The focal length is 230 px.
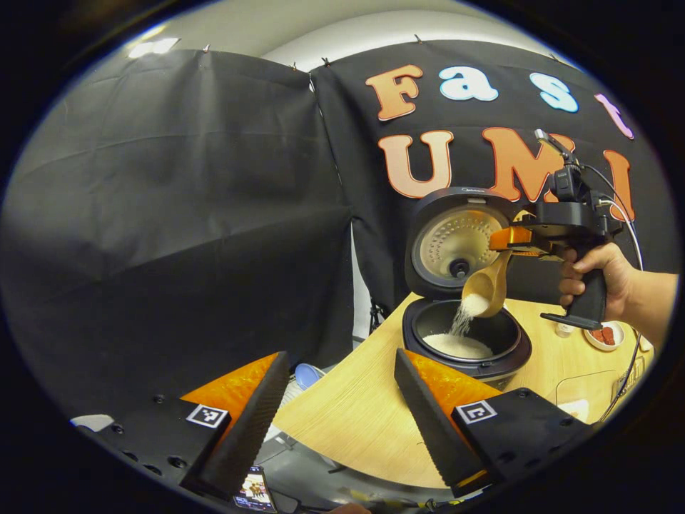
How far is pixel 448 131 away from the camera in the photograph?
2.194 feet

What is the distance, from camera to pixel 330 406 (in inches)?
14.18

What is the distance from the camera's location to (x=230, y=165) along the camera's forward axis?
1.971ft

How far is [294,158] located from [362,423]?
98.4 cm

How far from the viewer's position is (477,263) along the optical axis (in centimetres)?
41.3

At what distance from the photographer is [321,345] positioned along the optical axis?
1.156 meters

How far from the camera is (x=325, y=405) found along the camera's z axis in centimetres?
36.5

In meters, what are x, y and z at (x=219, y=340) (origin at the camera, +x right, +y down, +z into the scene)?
(-0.397, 0.309, 0.615)

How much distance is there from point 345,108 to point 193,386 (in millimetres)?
1496

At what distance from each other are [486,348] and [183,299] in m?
0.770

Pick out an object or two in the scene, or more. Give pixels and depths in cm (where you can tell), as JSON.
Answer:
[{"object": "wooden table", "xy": [359, 414], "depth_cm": 33.5}, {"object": "open rice cooker", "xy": [464, 343], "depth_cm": 41.8}, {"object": "wooden spoon", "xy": [484, 285]}]

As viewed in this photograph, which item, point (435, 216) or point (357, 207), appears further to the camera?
point (357, 207)

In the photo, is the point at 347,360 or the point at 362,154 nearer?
the point at 347,360

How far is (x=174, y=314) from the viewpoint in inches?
19.22

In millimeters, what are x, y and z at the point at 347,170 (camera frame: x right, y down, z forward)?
(26, -480, 1048)

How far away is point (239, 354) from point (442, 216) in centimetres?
78.0

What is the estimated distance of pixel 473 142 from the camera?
62.3 cm

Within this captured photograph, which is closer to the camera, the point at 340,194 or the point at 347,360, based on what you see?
the point at 347,360
